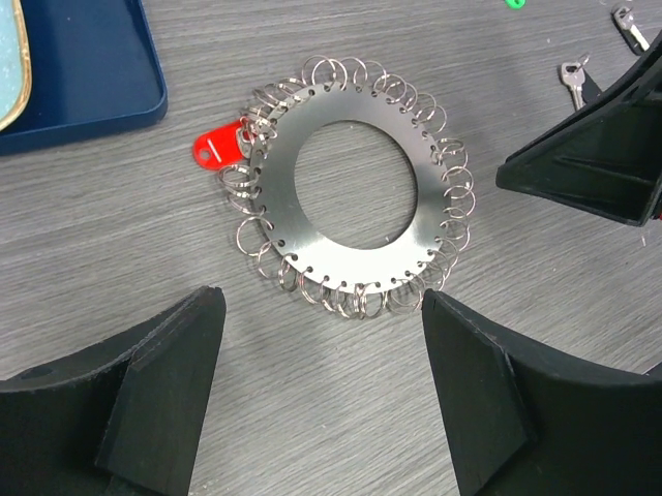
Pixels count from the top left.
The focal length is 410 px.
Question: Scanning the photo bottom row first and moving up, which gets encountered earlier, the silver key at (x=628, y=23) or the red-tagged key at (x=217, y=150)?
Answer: the red-tagged key

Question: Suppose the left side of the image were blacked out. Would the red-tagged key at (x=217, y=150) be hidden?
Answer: yes

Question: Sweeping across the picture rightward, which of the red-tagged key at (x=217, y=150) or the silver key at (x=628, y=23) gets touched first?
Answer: the red-tagged key

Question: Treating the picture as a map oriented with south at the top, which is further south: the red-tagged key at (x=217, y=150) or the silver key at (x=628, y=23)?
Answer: the silver key

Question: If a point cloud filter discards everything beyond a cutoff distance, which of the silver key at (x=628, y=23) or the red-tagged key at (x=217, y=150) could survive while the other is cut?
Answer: the red-tagged key

